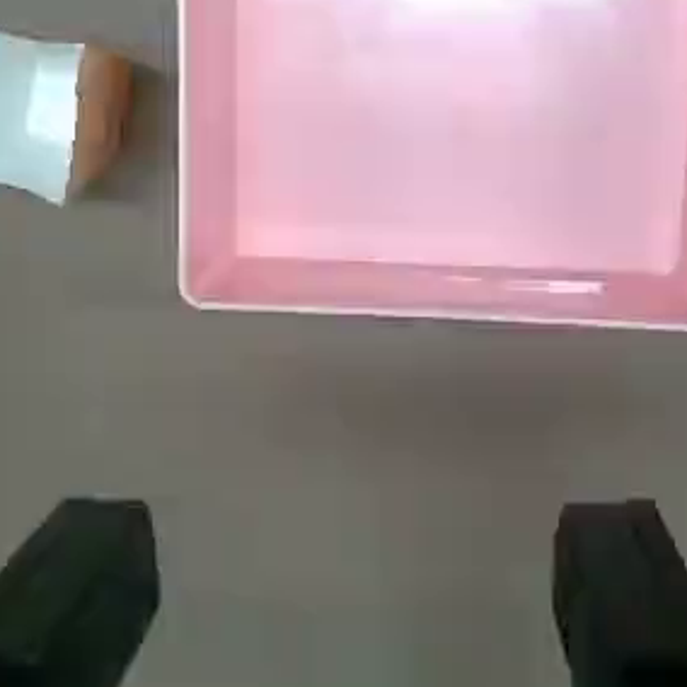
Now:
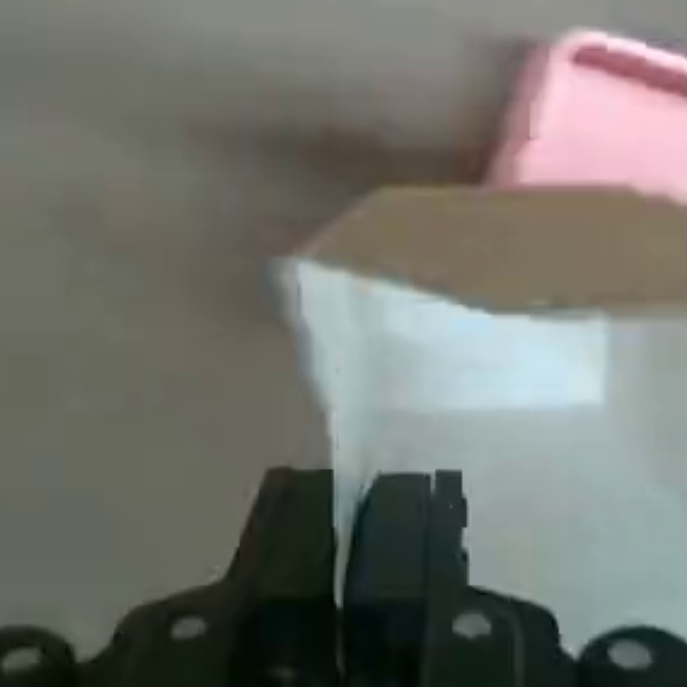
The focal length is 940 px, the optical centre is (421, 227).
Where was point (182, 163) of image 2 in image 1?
hidden
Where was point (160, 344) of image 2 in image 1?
[49, 222]
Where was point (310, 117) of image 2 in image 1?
[103, 26]
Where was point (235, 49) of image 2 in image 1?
out of view
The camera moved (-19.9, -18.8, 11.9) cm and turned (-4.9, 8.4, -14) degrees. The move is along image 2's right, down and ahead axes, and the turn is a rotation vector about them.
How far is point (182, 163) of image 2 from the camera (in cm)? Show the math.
In image 1: hidden, so can't triangulate
Estimated depth ≈ 45.0 cm
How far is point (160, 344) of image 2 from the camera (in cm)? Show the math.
In image 1: (49, 222)
Lens distortion: small
Corrected for the turn = (49, 222) rotated by (4.9, -8.4, 14) degrees = (-100, 24)
Parallax in y = 24 - 344 = -320 px
Pixels from centre = 24 - 227 = -203 px
Depth = (focal length · move down - pixels from centre · move ahead) / parallax = (940 · (-18.8) - (-203) · 11.9) / (-320) = (-17672 - (-2415.7)) / (-320) = -15256.3 / (-320) = 47.7 cm
